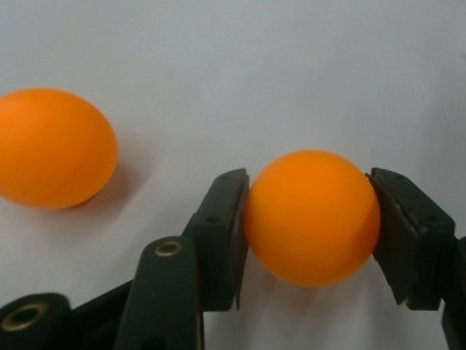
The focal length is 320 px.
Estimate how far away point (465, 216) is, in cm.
14.2
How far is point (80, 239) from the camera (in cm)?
11.1
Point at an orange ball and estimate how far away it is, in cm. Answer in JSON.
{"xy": [42, 142], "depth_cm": 9.1}
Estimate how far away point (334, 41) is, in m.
0.201
